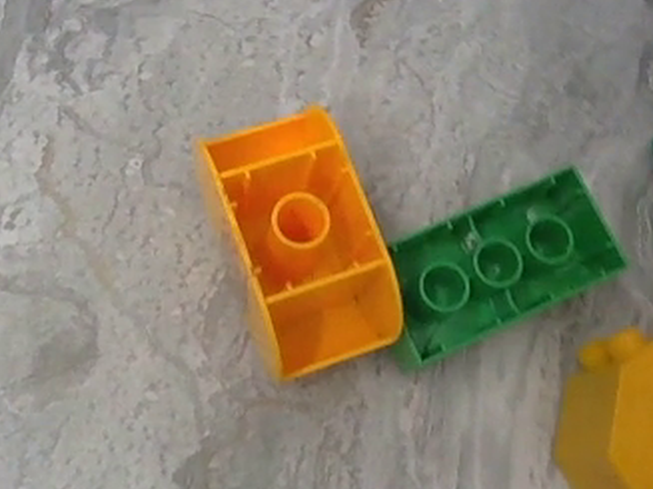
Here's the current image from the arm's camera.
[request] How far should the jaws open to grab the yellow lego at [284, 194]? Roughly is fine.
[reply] approximately 0.03 meters
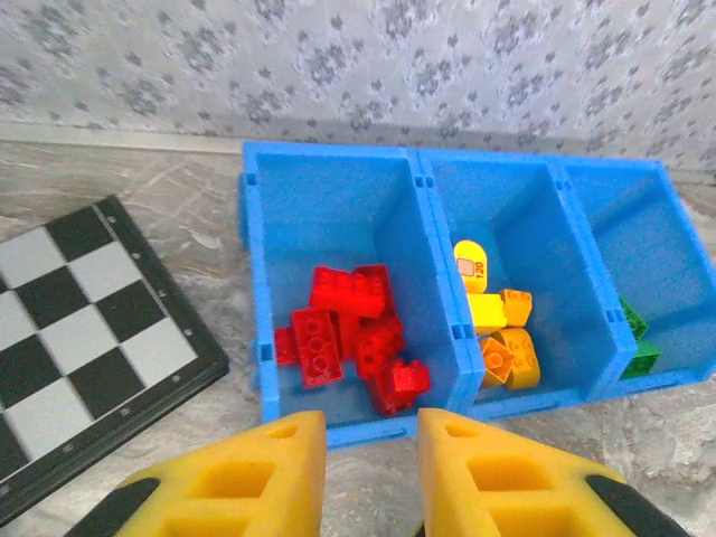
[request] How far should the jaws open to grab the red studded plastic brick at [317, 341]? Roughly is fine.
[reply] approximately 0.03 meters
